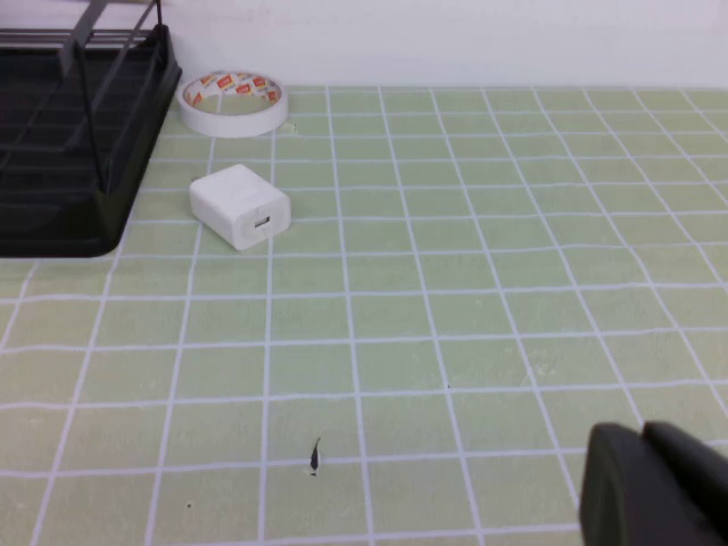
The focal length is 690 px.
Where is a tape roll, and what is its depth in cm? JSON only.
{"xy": [221, 84], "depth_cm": 62.8}
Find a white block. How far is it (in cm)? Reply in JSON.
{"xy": [239, 205], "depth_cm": 45.4}
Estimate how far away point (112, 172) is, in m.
0.450
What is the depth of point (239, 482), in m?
0.328
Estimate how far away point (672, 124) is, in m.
0.639
